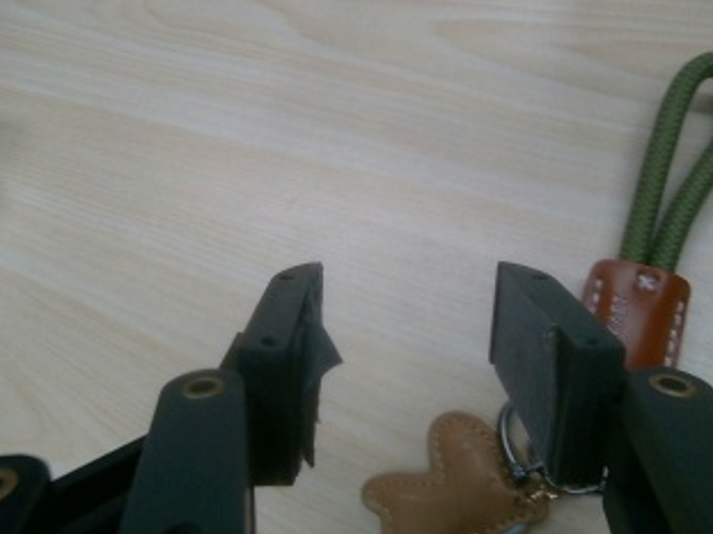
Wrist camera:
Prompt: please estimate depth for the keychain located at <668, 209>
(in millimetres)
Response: 134mm

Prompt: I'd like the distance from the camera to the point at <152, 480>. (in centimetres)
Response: 5.3cm

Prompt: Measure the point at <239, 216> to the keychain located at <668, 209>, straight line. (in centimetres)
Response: 14.1cm

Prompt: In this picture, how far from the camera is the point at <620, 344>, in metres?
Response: 0.070m

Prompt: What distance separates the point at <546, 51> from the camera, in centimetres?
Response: 17.0cm

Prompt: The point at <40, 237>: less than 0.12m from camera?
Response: nope

